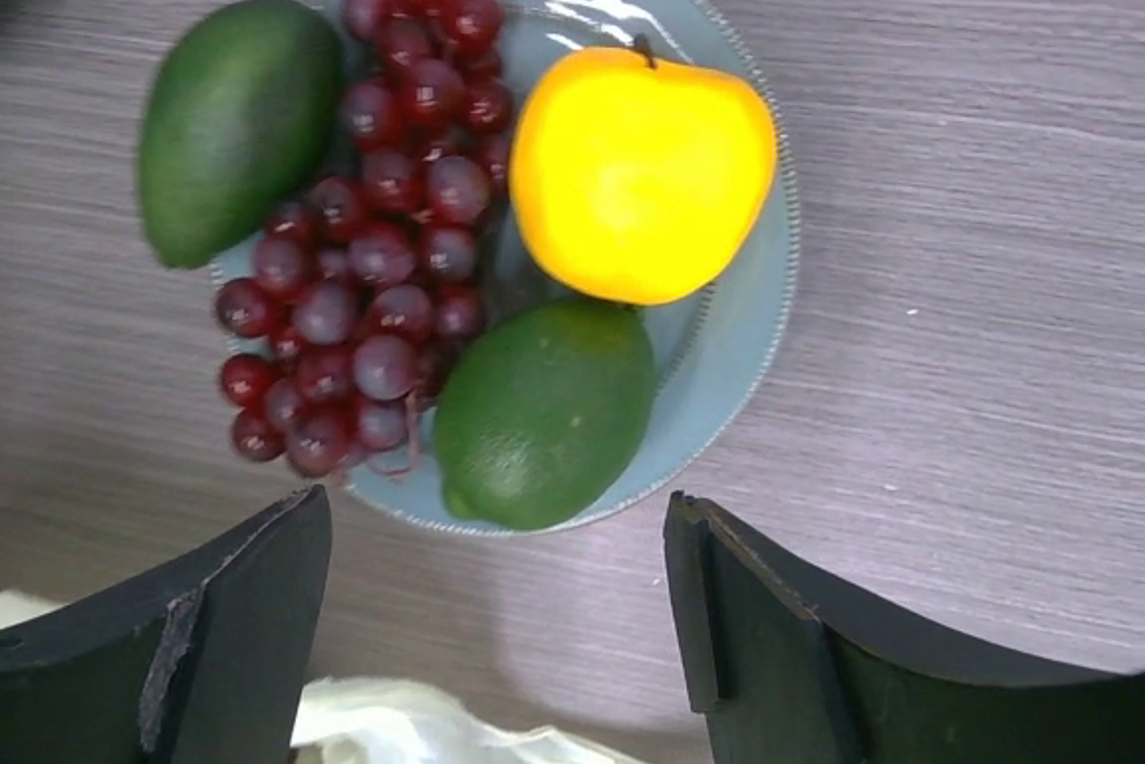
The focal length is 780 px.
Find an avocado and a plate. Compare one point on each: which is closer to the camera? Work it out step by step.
Avocado: at (241, 126), depth ≈ 24.3 cm
Plate: at (751, 322), depth ≈ 26.8 cm
Compare the depths: 24.3 < 26.8
Closer: avocado
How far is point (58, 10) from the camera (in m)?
0.325
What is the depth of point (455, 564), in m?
0.325
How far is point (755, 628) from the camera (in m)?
0.104
